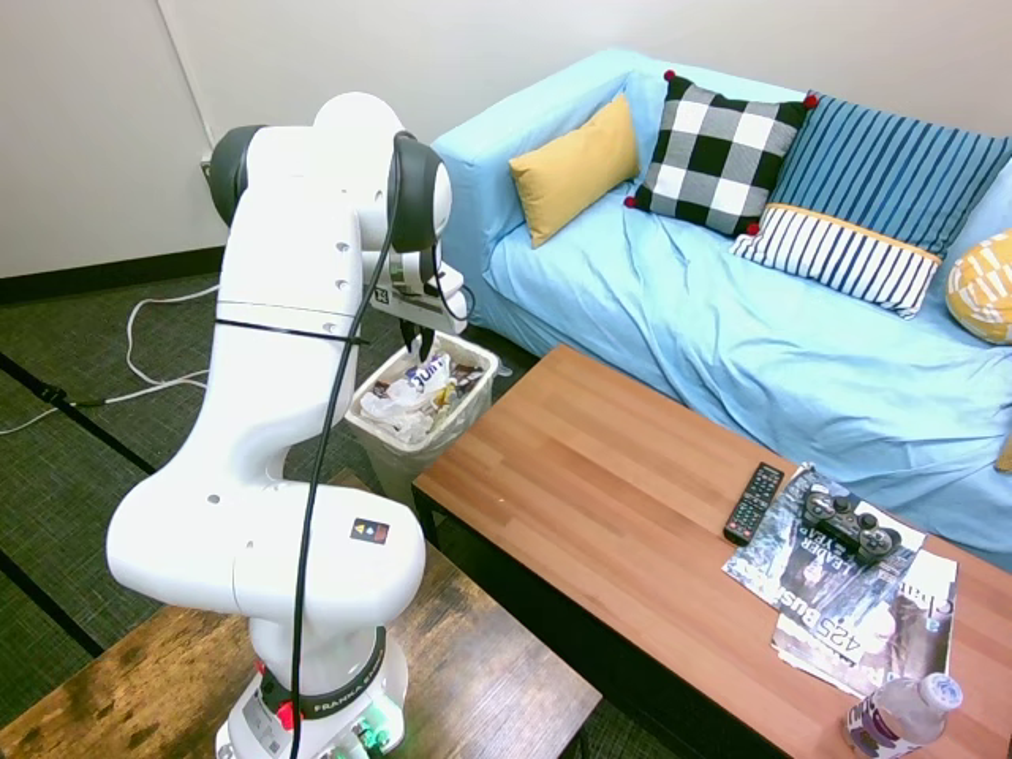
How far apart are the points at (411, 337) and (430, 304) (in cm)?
10.8
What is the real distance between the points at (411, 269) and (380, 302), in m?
0.237
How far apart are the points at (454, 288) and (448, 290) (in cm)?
1.6
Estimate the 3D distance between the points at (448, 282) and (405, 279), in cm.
12.3
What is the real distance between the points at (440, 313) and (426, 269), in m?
0.158
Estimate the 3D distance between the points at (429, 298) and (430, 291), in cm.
1.9
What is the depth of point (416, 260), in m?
0.950
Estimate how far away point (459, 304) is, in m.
1.100
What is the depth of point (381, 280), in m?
0.973
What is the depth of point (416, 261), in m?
0.951
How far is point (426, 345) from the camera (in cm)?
119.4
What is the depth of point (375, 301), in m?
1.178
